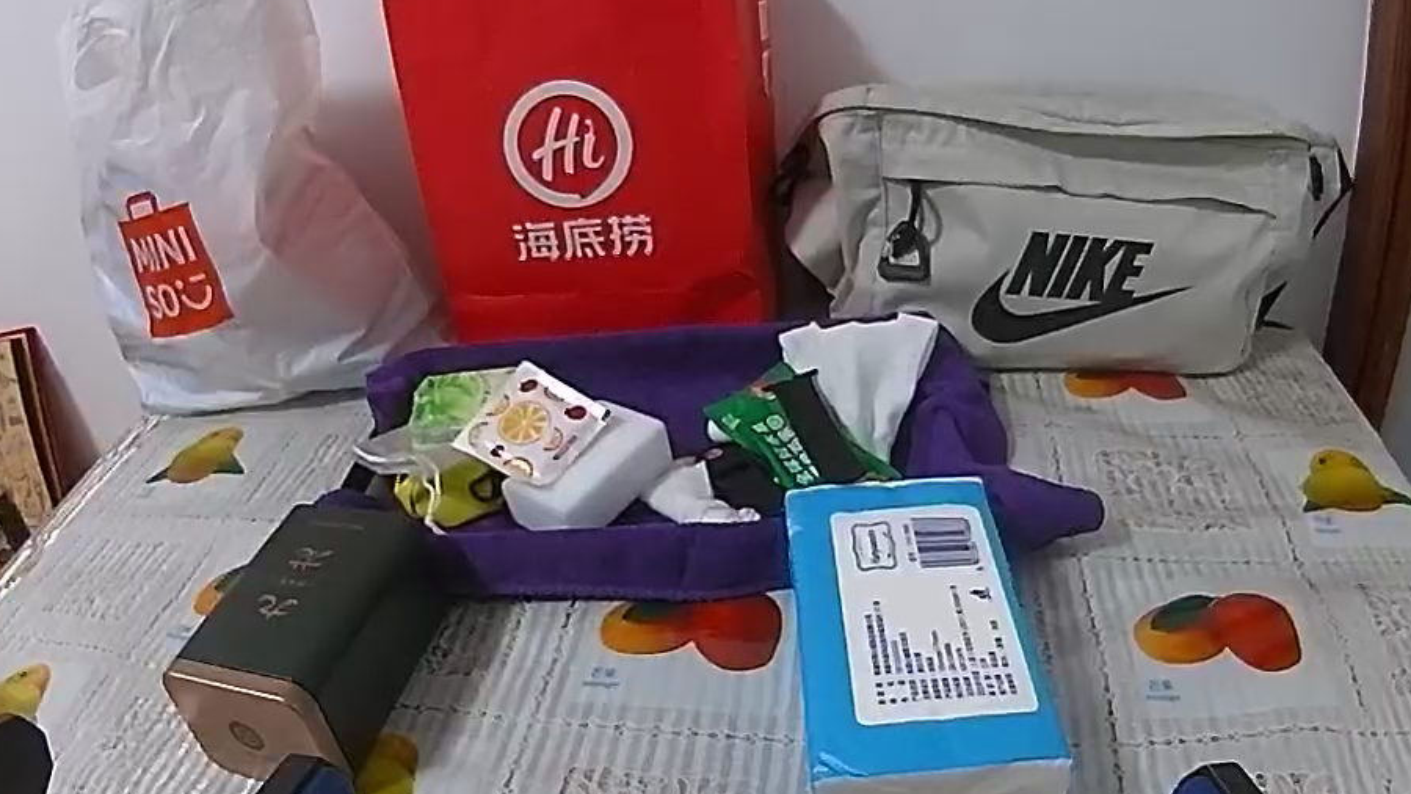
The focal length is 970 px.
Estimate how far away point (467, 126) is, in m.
0.576
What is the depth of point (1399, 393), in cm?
69.3
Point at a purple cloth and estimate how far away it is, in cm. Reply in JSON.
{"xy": [668, 375], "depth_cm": 61.8}
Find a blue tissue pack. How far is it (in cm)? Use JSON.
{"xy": [930, 714], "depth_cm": 32.1}
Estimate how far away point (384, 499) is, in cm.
51.4
